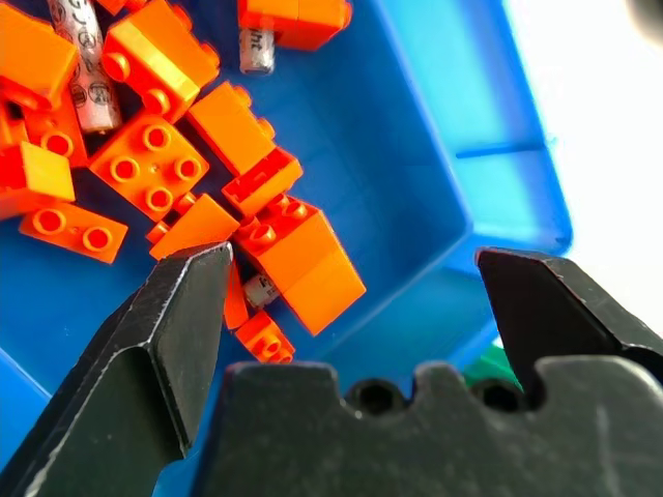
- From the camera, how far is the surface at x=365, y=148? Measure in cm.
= 19.5
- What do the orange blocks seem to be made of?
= They seem to be made of hard, shiny plastic.
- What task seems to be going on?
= Picking or sorting items from a bin
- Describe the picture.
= A dark gripper hovers over a blue plastic bin holding orange toy building blocks and a few grey printed cylinders that look like batteries.
